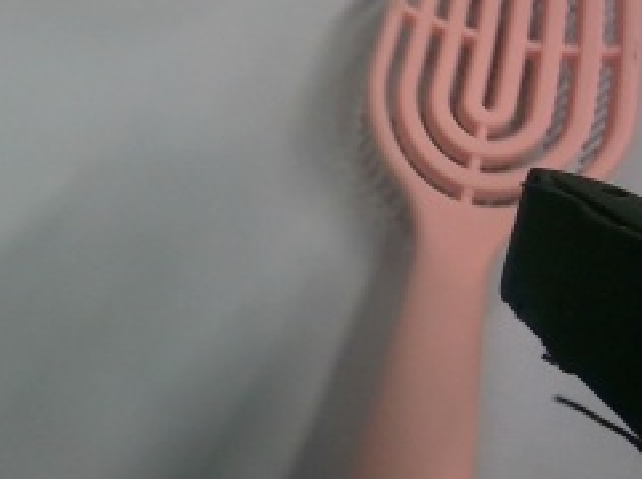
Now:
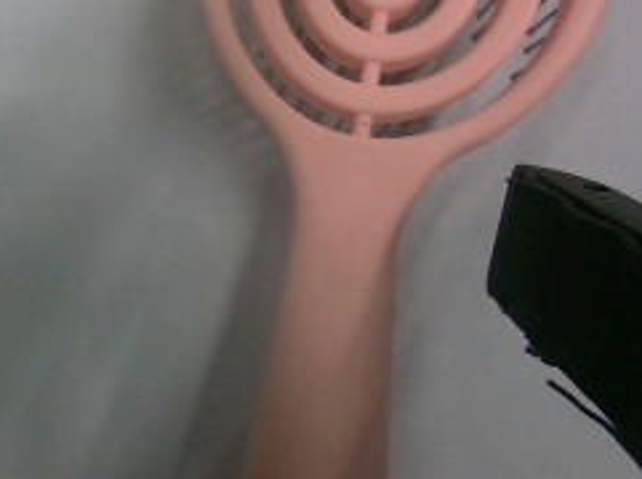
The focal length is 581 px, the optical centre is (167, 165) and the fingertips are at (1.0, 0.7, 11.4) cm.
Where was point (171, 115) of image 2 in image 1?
[317, 183]
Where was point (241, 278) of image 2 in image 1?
[359, 307]
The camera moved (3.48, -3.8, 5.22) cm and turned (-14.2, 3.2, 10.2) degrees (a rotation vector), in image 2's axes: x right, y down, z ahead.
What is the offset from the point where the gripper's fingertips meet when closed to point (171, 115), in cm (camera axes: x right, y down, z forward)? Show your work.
Match in image 1: (317, 183)
Lens distortion: small
Corrected for the turn = (317, 183) rotated by (14.2, -3.2, -10.2) degrees = (274, 14)
Shift in x = 274 − 171 = 103 px
Pixels from centre = 274 − 167 = 107 px
Depth = (focal length × move right − pixels from centre × move ahead) ÷ shift = (581 × 3.48 − 107 × 5.22) ÷ 103 = (2021.88 − 558.54) ÷ 103 = 1463.34 ÷ 103 = 14.2 cm
Right of the camera = (x − centre x) × depth ÷ focal length = (171 − 167) × 14.2 ÷ 581 = 0.1 cm
Down from the camera = (y − centre y) × depth ÷ focal length = (115 − 165) × 14.2 ÷ 581 = -1.2 cm
From the fingertips = (right, down, depth) − fingertips = (0.1, -1.2, 14.2) − (1.0, 0.7, 11.4) = (-0.9, -1.9, 2.8) cm
Between the fingers? no
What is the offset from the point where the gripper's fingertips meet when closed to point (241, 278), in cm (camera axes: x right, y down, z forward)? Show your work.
Match in image 1: (359, 307)
Lens distortion: small
Corrected for the turn = (359, 307) rotated by (14.2, -3.2, -10.2) degrees = (329, 128)
Shift in y = 128 − 278 = -150 px
Pixels from centre = 128 − 165 = -37 px
Depth = (focal length × move down − pixels from centre × move ahead) ÷ shift = (581 × (-3.8) − (-37) × 5.22) ÷ (-150) = (-2207.8 − (-193.14)) ÷ (-150) = -2014.66 ÷ (-150) = 13.4 cm
Right of the camera = (x − centre x) × depth ÷ focal length = (241 − 167) × 13.4 ÷ 581 = 1.7 cm
Down from the camera = (y − centre y) × depth ÷ focal length = (278 − 165) × 13.4 ÷ 581 = 2.6 cm
From the fingertips = (right, down, depth) − fingertips = (1.7, 2.6, 13.4) − (1.0, 0.7, 11.4) = (0.7, 1.9, 2.0) cm
Between the fingers? no
